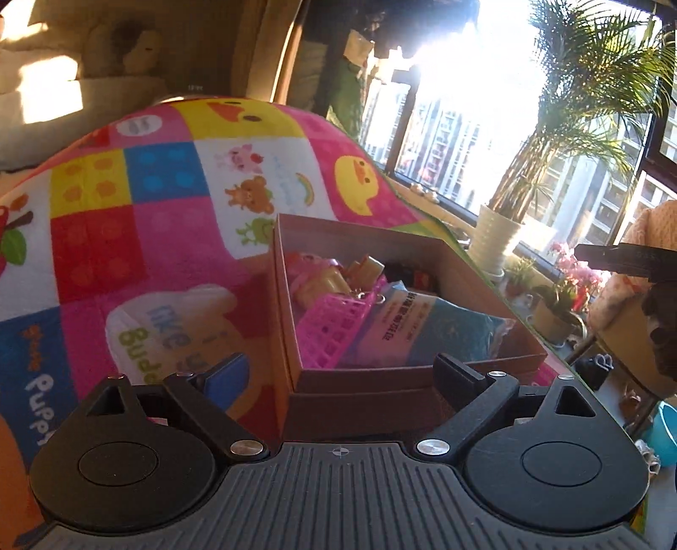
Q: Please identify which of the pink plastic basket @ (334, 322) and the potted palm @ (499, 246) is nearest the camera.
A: The pink plastic basket
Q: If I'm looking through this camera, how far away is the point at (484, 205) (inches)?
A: 66.4 in
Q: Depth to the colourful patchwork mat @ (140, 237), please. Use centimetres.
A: 28.2 cm
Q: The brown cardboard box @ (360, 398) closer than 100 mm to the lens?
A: No
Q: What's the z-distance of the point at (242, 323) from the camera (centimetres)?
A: 26.0 cm
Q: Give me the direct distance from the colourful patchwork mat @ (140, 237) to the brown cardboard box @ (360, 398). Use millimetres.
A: 271 mm
